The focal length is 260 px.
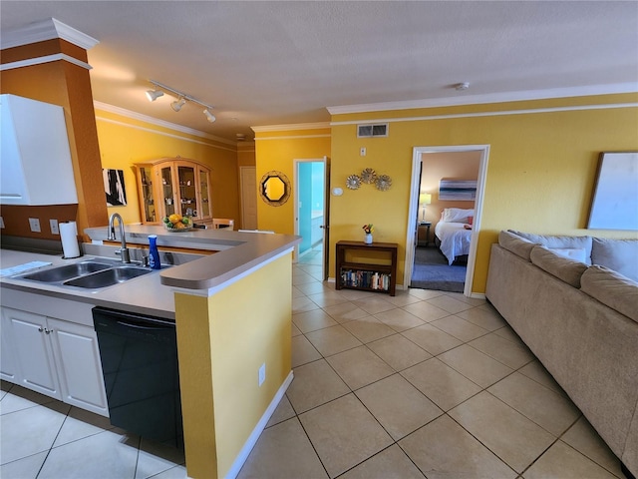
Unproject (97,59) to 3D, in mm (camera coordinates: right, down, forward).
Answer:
(-1922, -1559, 2279)

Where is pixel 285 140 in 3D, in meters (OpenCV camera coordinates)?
(-0.61, -1.80, 4.78)

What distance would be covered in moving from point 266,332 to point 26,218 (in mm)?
2402

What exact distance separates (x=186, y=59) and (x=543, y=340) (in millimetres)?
3735

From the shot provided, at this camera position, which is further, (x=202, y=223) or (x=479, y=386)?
(x=202, y=223)

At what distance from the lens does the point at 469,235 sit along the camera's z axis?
481 cm

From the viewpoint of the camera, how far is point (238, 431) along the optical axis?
1.31 metres

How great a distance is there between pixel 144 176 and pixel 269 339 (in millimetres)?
3974

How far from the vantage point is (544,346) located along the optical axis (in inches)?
80.5

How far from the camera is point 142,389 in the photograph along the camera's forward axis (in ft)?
4.17

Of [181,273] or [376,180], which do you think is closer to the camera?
[181,273]

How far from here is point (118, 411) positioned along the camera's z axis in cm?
137

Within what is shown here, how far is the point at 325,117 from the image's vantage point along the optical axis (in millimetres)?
4113

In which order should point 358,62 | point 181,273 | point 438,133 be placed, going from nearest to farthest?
point 181,273, point 358,62, point 438,133

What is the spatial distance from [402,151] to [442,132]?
51cm

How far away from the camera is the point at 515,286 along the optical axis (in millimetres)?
2617

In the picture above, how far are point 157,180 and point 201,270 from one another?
154 inches

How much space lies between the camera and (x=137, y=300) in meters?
1.24

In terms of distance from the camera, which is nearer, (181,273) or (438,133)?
(181,273)

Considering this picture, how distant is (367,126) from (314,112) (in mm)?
840

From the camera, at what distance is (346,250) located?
392cm

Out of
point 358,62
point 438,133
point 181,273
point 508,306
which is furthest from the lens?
point 438,133

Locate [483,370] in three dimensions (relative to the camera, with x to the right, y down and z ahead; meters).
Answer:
(1.31, 1.04, 2.10)
